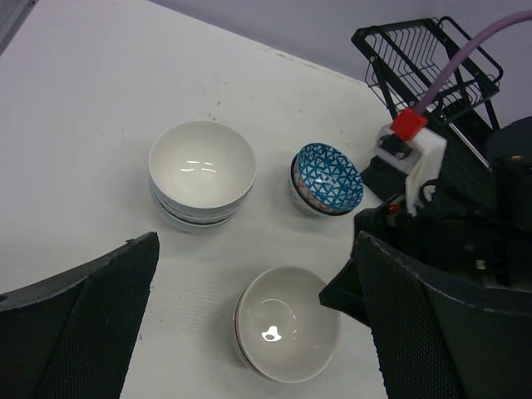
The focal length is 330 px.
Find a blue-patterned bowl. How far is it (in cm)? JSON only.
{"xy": [331, 178], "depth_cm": 52.9}
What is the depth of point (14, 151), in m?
0.40
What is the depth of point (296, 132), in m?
0.59
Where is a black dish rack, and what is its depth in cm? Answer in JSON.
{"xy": [418, 51], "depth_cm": 69.3}
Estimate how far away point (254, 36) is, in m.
0.68
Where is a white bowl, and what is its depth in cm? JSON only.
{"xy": [287, 332], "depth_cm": 39.4}
